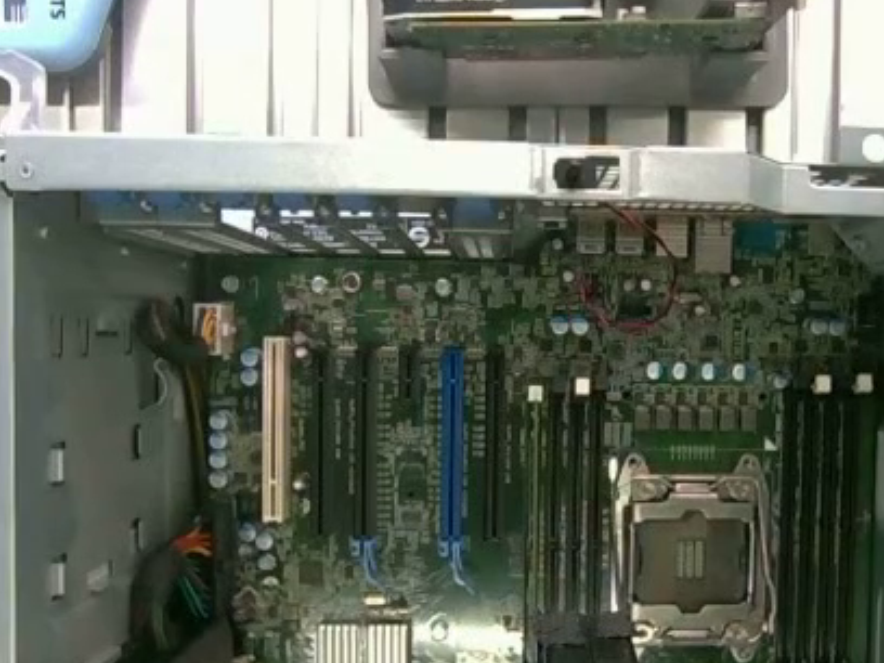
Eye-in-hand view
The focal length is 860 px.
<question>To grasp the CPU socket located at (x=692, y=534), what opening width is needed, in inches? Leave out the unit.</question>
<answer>3.0</answer>
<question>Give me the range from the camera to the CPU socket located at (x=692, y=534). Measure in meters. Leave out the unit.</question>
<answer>0.418</answer>
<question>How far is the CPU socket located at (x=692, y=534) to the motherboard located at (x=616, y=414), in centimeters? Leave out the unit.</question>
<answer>6.9</answer>
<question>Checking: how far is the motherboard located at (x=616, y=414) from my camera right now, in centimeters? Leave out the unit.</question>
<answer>41.7</answer>
